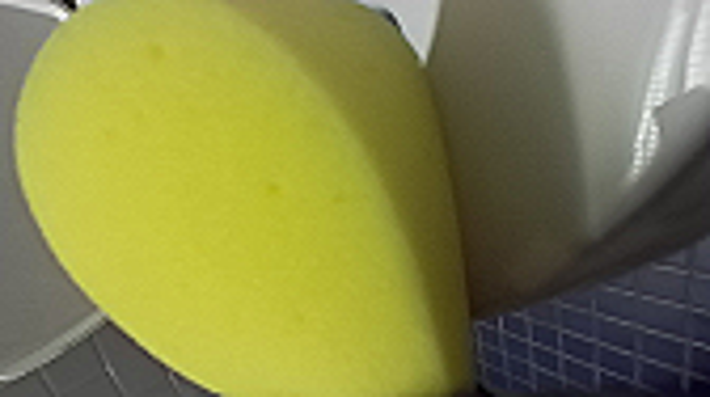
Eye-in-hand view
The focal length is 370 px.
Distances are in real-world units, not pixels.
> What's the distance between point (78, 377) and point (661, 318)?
around 85.1 cm
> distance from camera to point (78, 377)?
around 59.6 cm
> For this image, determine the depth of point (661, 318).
around 45.4 cm
